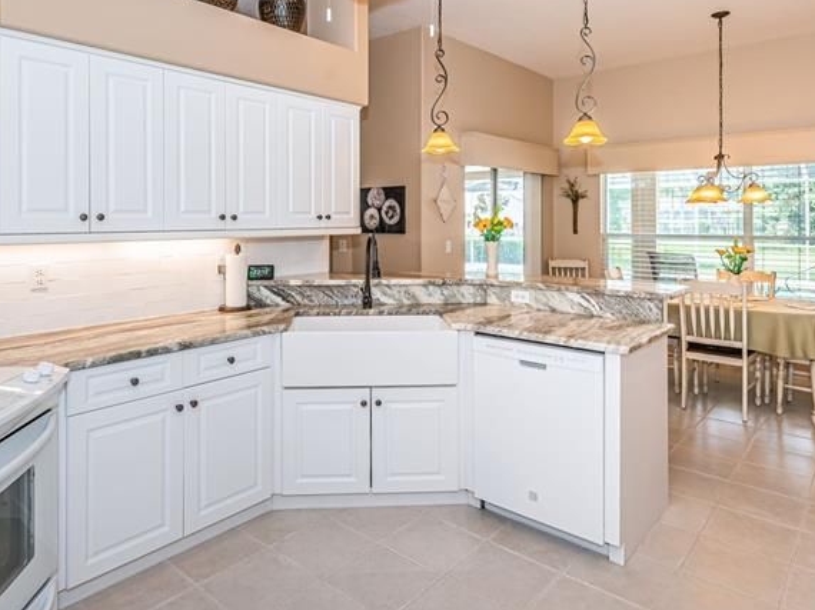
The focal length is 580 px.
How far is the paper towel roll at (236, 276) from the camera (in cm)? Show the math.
Edges: (235, 243), (235, 309)
Actual size: about 37.5 cm
Apparent size = 309 - 243 = 66 px
Distance from the camera = focal length * actual size / apparent size = 580 * 37.5 / 66 = 329.5 cm
